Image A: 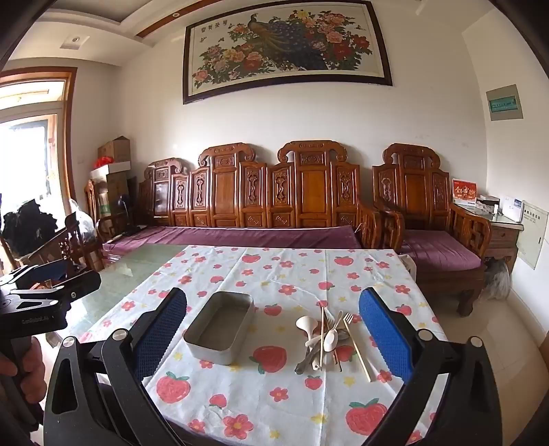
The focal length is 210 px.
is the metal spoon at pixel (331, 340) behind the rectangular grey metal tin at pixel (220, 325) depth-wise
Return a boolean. False
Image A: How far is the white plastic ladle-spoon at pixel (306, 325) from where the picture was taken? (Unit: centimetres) 46.2 cm.
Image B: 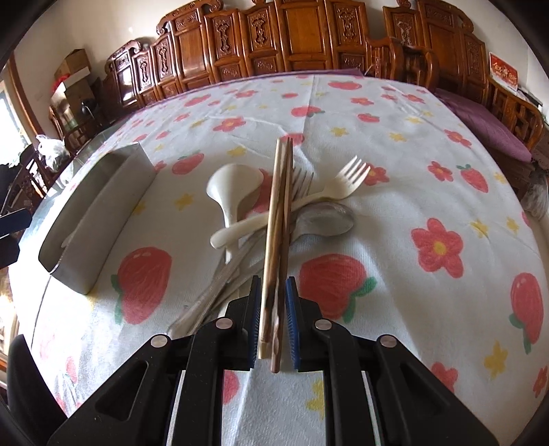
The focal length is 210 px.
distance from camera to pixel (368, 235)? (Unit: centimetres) 15.1 cm.
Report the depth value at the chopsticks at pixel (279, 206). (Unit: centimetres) 16.0 cm.
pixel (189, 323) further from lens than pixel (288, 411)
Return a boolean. True
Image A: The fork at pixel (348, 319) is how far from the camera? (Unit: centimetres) 48.9 cm.
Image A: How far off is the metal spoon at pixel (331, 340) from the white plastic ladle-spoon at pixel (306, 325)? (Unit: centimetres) 7.5 cm.
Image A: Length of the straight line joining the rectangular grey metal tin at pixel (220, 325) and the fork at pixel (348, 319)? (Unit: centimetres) 33.5 cm.
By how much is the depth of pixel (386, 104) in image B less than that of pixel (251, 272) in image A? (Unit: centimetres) 47.2 cm.
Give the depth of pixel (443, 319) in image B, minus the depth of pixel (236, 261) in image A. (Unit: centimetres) -75.7 cm.
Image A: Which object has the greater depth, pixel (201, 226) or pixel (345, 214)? Pixel (201, 226).
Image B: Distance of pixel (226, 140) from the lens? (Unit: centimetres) 27.5 cm.
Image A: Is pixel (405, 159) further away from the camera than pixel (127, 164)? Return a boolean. False
